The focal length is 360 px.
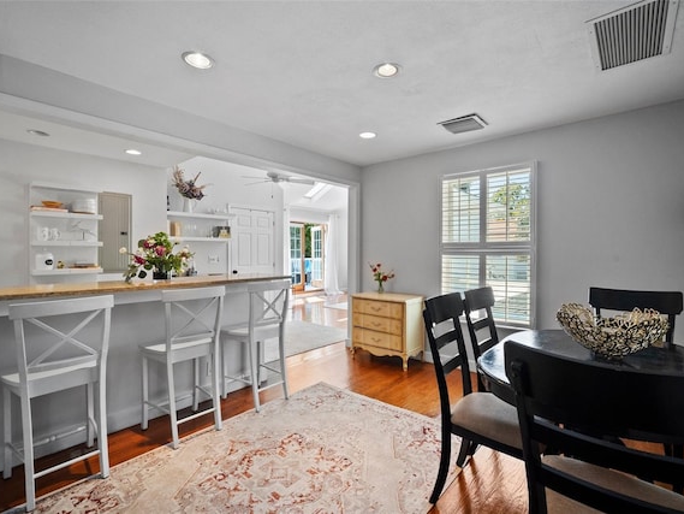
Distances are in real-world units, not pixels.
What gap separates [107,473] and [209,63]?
8.29ft

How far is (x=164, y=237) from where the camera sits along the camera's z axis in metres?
2.97

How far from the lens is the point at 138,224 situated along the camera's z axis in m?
5.16

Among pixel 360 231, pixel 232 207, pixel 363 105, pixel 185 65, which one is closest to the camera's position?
pixel 185 65

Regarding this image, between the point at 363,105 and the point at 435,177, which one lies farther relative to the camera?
the point at 435,177

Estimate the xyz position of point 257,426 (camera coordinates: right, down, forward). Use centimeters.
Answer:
(-63, 127, 273)

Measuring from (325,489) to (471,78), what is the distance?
8.90 ft

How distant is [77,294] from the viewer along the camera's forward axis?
2325 millimetres

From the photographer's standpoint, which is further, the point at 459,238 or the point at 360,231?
the point at 360,231

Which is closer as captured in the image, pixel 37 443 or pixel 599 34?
pixel 599 34

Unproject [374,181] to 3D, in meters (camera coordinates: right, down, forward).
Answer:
(0.44, -1.01, 4.80)

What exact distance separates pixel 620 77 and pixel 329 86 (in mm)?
1971

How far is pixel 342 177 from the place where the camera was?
4.62m

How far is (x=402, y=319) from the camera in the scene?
4025mm

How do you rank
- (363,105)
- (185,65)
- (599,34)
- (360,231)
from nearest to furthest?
(599,34)
(185,65)
(363,105)
(360,231)

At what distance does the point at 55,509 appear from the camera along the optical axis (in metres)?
1.89

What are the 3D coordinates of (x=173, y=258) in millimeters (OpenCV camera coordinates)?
(-1391, 10, 3026)

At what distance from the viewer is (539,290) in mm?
3466

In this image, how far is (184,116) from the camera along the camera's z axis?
302 cm

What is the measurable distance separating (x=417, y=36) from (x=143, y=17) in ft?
4.65

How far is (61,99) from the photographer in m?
2.40

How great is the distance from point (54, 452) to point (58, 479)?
0.35 m

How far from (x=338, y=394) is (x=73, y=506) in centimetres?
195
